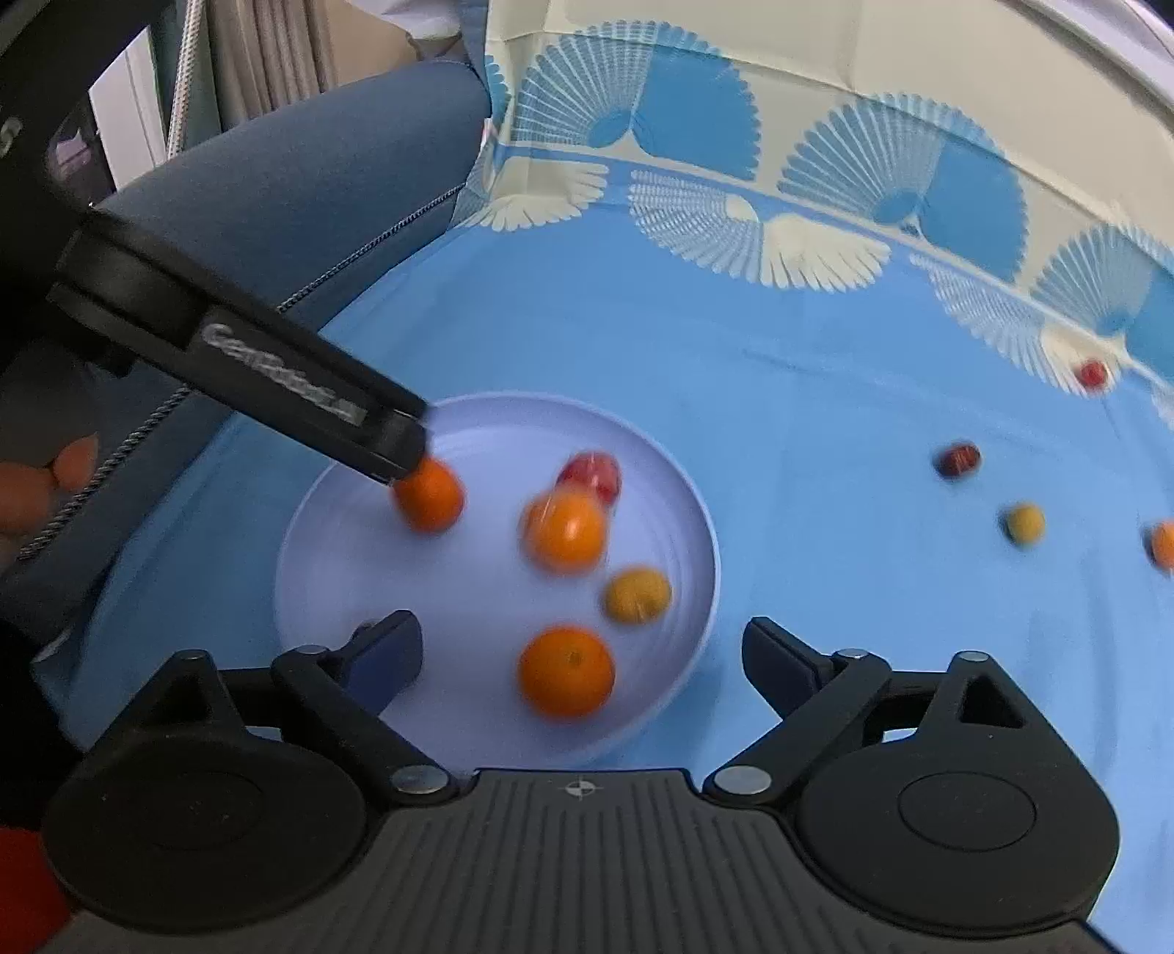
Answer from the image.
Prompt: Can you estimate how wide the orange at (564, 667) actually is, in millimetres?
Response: About 37 mm.

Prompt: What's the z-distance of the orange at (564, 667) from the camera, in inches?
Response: About 7.7 in.

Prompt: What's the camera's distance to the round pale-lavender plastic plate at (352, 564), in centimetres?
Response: About 24.5 cm.

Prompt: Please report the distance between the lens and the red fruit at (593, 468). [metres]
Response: About 0.263 m.

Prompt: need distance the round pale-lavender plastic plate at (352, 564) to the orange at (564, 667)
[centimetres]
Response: About 11.8 cm.

